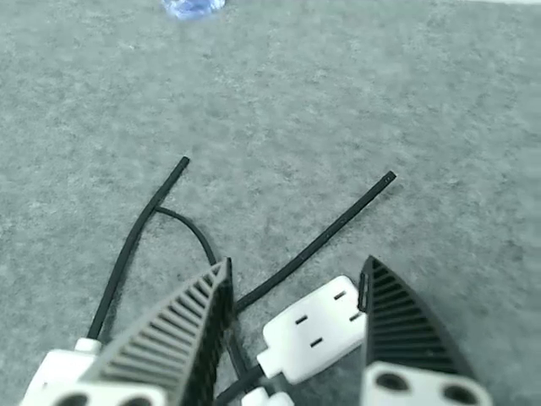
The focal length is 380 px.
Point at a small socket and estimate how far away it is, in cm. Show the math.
Position in the image: (318, 331)
Edges: (293, 303), (330, 363)
Size in the image = √((330 − 293)² + (363 − 303)²) = 70 px
Real size ≈ 3.1 cm
Depth = focal length × real size ÷ size in the image = 380 × 3.1 ÷ 70 = 16.8 cm
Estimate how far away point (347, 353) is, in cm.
18.7
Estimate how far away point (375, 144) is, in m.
0.260
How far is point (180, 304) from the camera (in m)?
0.100
